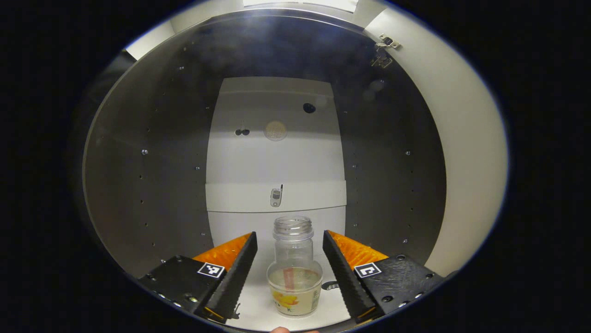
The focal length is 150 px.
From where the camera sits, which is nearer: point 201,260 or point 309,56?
point 201,260

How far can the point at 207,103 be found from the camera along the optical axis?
26.9 centimetres

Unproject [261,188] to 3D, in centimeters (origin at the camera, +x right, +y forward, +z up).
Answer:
(-6.8, 30.4, -5.1)

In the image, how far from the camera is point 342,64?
11.11 inches

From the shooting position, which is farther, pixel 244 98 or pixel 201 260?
pixel 244 98

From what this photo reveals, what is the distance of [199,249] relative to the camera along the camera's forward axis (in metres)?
0.200

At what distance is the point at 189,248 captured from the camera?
168mm

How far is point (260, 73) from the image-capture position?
0.347 m

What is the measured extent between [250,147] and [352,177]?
0.240 m

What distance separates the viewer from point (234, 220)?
28.5 centimetres

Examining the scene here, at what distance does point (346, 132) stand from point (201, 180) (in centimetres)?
35.0

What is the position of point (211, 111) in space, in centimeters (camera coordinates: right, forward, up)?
(-20.1, 30.2, 15.6)

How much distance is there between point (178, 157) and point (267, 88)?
30.2cm

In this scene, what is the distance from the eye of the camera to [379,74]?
0.178 metres

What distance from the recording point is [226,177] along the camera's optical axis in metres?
0.296

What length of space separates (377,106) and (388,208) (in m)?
0.200

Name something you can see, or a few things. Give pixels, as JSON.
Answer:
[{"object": "cabinet", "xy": [147, 152]}]

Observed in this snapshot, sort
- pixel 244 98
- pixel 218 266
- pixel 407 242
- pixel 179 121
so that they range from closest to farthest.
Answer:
pixel 218 266
pixel 407 242
pixel 179 121
pixel 244 98
